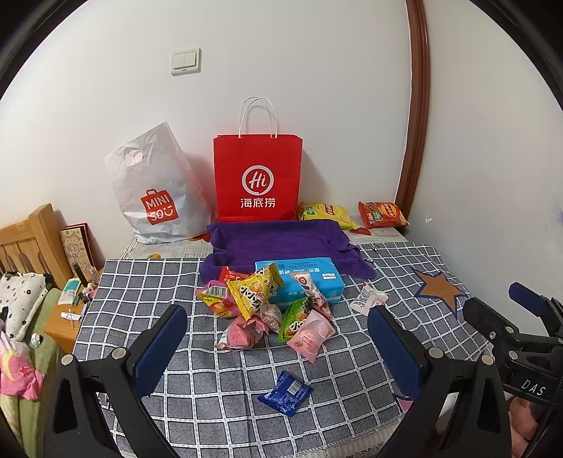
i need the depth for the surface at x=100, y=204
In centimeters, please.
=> 58.3 cm
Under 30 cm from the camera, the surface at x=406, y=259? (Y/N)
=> N
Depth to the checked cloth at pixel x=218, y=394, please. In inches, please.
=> 9.3 in
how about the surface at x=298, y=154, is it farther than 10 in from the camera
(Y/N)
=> Y
